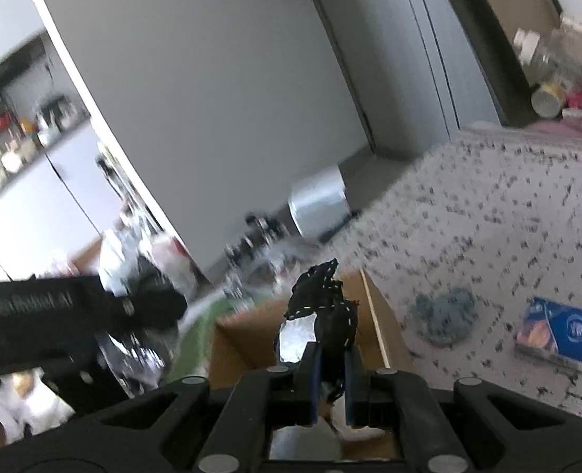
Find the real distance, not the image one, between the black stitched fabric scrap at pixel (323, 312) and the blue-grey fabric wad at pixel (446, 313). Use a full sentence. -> Going straight from the black stitched fabric scrap at pixel (323, 312) to the blue-grey fabric wad at pixel (446, 313) covers 0.241 meters.
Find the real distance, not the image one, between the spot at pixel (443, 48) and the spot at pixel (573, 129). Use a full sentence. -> Going straight from the spot at pixel (443, 48) to the spot at pixel (573, 129) covers 0.731 meters.
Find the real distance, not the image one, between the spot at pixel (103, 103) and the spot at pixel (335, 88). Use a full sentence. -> Going straight from the spot at pixel (103, 103) to the spot at pixel (335, 88) covers 0.921 meters.
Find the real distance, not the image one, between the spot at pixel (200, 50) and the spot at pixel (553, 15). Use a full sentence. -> Going straight from the spot at pixel (200, 50) to the spot at pixel (553, 15) covers 1.087 meters.
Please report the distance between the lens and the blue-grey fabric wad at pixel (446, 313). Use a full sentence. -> The camera depth at the blue-grey fabric wad at pixel (446, 313) is 0.342 meters.
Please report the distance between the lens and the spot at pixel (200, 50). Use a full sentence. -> The range from the camera to the spot at pixel (200, 50) is 1.213 meters.
